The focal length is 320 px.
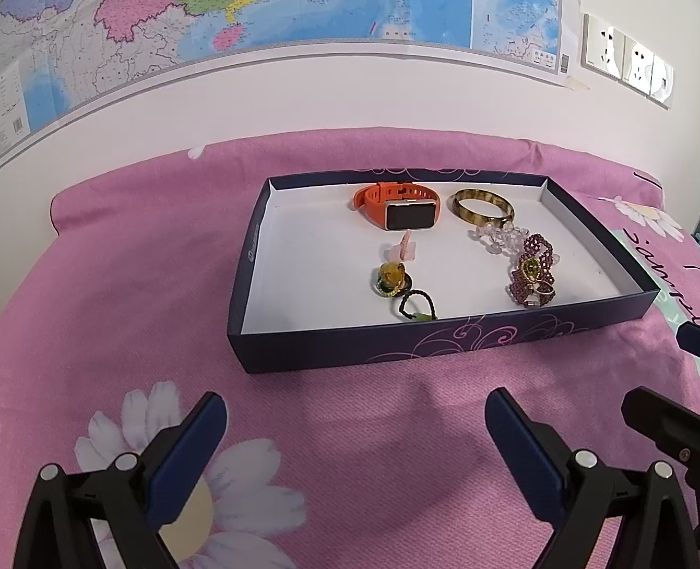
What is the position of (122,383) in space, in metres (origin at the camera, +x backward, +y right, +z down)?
(-0.152, -0.139, 0.058)

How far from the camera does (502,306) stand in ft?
0.63

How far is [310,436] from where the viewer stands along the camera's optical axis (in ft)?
0.45

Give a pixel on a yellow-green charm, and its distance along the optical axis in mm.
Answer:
(391,278), 198 mm

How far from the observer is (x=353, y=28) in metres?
0.27

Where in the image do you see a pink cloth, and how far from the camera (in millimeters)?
(107, 288), 218 millimeters

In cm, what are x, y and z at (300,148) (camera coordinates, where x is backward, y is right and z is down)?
(-34.6, -5.7, -15.8)

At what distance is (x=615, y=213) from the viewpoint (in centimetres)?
30.6

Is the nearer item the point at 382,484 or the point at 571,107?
the point at 382,484

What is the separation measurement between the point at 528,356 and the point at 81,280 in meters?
0.37

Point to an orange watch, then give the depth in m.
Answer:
(399, 208), 0.243 m

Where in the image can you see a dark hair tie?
(417, 307)

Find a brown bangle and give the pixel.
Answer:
[483, 208]

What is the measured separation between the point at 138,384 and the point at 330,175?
23.2 cm

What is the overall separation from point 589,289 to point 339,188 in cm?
23.6

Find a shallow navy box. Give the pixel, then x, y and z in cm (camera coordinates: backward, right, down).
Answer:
(404,338), at (-15.3, 2.7, 2.6)

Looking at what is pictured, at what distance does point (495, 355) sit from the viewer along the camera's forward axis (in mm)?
166

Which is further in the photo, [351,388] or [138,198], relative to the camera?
[138,198]

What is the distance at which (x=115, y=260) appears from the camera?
249 mm

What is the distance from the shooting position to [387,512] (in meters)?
0.11

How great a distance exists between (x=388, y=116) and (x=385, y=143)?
3.7cm

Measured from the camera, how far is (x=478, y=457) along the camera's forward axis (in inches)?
4.86

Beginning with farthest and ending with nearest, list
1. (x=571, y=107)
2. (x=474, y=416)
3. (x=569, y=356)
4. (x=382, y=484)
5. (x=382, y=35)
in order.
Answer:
1. (x=571, y=107)
2. (x=382, y=35)
3. (x=569, y=356)
4. (x=474, y=416)
5. (x=382, y=484)
